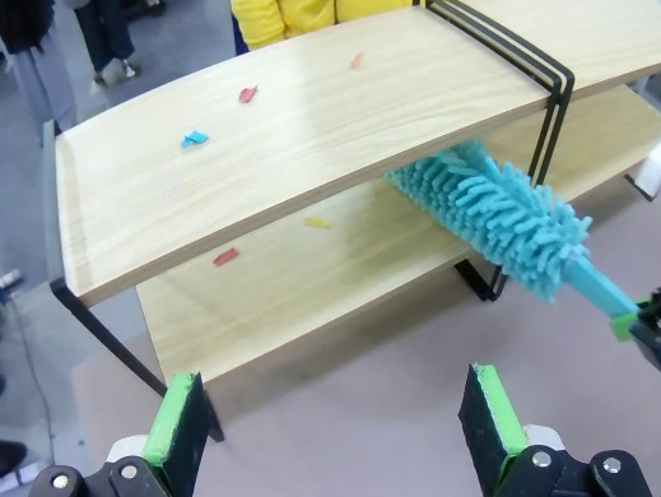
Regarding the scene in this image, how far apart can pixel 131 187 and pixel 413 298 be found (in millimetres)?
425

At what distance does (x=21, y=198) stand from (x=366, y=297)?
2549 millimetres

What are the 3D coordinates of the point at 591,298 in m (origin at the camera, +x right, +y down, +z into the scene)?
(0.220, 0.041, 0.346)

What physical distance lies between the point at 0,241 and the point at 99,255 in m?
2.396

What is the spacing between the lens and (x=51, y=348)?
1592mm

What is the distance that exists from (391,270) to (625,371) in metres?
0.379

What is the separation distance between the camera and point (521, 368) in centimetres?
55.4

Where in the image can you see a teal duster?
[504,213]

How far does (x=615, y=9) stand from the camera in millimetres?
455

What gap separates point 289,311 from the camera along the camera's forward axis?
451 millimetres

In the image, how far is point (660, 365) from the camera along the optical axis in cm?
24.3

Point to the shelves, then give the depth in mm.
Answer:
(301, 124), 334 mm

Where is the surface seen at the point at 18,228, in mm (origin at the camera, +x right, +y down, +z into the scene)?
(-1665, -114, 2078)

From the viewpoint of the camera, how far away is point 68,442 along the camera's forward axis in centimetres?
136.2

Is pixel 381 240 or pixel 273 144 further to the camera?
pixel 381 240

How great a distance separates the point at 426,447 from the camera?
508 millimetres

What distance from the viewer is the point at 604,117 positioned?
1.951 ft

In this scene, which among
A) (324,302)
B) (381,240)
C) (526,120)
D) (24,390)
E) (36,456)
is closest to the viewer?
(324,302)

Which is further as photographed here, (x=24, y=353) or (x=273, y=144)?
(x=24, y=353)
